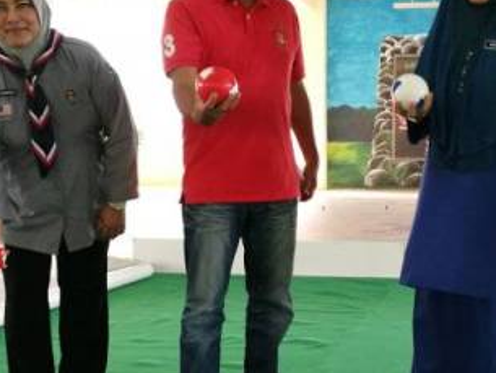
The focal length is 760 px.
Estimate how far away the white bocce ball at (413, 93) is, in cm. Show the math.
Edges: (424, 79), (397, 106)
Actual span ≈ 11.3 cm
Span in the image = √((424 - 397)² + (106 - 79)²) = 38 px
Depth = focal length × actual span / span in the image = 760 × 11.3 / 38 = 226.0 cm
